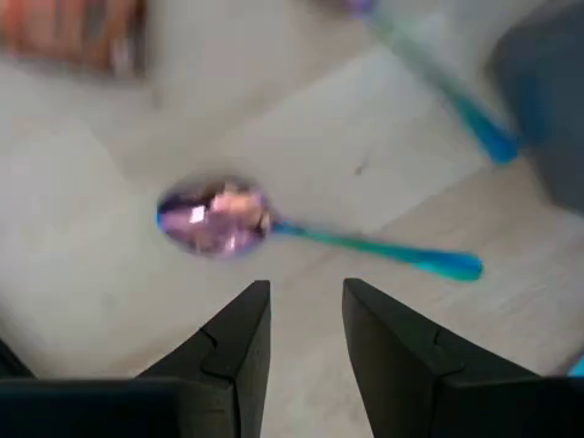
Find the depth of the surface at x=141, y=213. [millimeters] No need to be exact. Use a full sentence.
Relative to the camera, the surface at x=141, y=213 sits at a depth of 212mm.
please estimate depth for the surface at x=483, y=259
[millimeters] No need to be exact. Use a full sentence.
Along the camera's viewing axis, the surface at x=483, y=259 is 258mm out.
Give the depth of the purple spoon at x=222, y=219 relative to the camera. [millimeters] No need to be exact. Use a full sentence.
From the viewpoint of this photo, the purple spoon at x=222, y=219 is 216mm away.
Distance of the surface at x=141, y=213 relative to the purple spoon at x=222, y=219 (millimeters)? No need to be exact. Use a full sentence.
The actual distance between the purple spoon at x=222, y=219 and the surface at x=141, y=213 is close to 44mm.
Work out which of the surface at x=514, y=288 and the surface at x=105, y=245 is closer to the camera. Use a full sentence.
Out of the surface at x=514, y=288 and the surface at x=105, y=245, closest to the camera is the surface at x=105, y=245.
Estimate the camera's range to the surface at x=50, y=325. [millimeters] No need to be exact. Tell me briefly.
The surface at x=50, y=325 sits 219mm from the camera.
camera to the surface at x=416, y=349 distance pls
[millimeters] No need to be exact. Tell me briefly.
The surface at x=416, y=349 lies at roughly 66mm from the camera.
